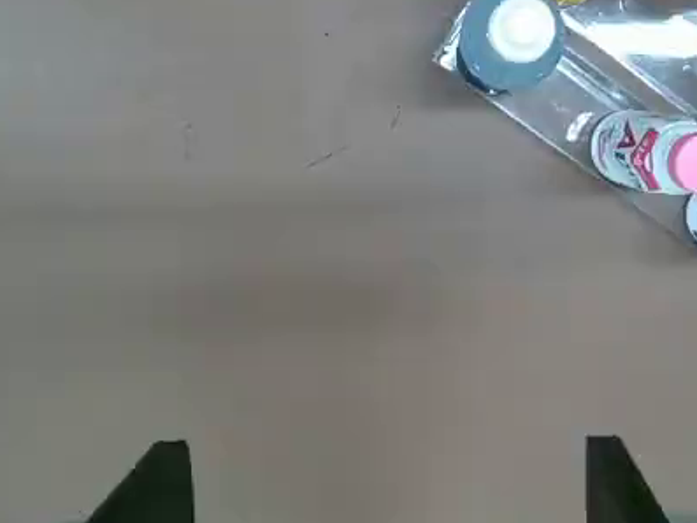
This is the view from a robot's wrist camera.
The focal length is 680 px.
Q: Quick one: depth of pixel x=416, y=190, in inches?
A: 25.1 in
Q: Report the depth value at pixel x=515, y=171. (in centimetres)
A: 62.1 cm
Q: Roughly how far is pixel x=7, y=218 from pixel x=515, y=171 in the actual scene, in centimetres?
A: 48.9 cm
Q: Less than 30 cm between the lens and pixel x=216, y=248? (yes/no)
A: No
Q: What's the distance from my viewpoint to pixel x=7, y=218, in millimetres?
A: 694 mm
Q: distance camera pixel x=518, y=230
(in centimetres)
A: 63.3 cm
